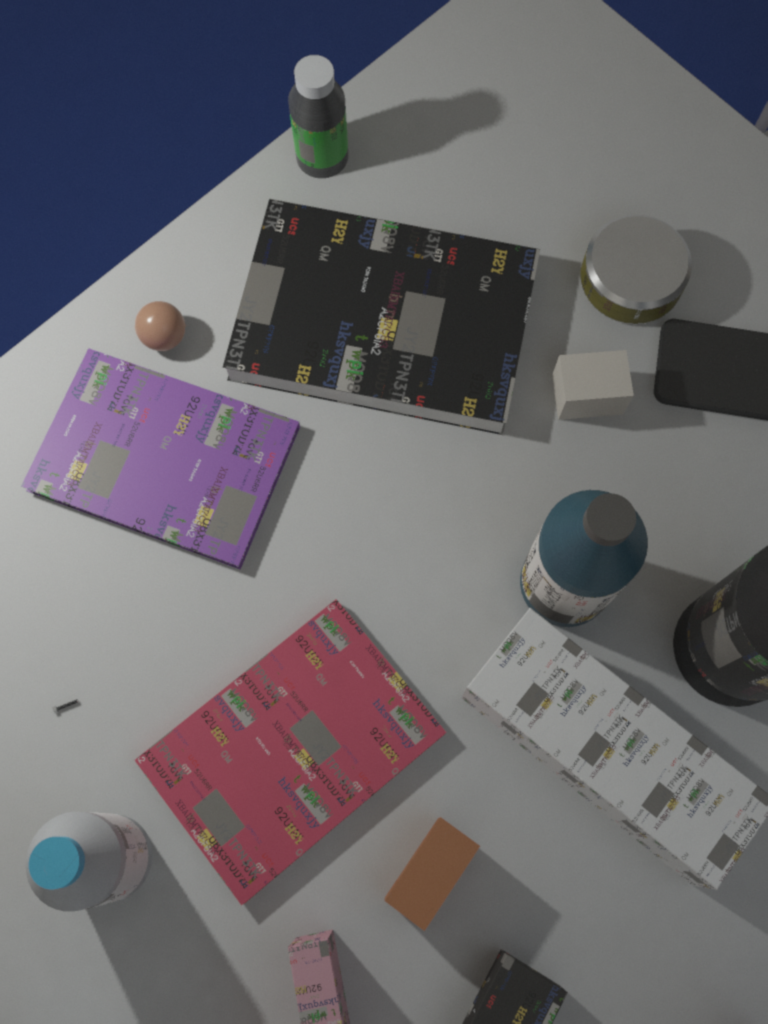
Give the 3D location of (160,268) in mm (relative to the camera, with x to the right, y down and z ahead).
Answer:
(-187, -203, 908)

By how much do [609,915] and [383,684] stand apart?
226 millimetres

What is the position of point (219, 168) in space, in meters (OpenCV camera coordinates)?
(-0.266, -0.554, 1.754)

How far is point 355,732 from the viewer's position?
787mm

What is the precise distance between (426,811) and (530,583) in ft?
0.592

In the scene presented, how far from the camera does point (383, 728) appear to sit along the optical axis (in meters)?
0.787

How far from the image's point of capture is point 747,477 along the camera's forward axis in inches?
33.61

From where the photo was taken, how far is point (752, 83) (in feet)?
5.891

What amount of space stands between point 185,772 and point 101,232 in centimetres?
117.4

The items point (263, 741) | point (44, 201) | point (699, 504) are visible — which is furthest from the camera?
point (44, 201)

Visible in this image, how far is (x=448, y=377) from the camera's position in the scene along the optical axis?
0.850 meters

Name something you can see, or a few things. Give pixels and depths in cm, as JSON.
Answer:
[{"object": "block", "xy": [592, 384], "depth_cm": 83.4}, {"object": "box", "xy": [619, 751], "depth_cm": 73.3}]

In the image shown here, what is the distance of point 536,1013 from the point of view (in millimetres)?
711

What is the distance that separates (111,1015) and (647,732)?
0.415 metres

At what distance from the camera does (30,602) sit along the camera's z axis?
32.58 inches

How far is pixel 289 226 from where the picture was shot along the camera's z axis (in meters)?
0.888

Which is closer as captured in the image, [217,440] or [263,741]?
[263,741]

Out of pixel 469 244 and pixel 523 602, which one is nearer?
pixel 523 602
